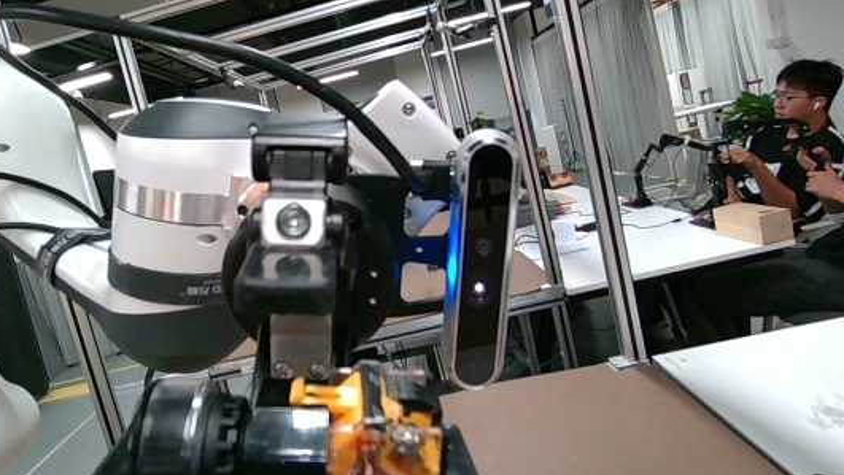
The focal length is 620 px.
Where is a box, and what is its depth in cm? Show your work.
Pixel: (754, 223)
Opposite edges: (716, 223), (792, 223)
Size in the image = 792 - 716 = 76 px
Real size ≈ 25.7 cm
Distance = focal length × real size / size in the image = 620 × 25.7 / 76 = 209.7 cm
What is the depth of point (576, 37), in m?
1.207
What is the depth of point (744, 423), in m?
0.985
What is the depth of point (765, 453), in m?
0.899
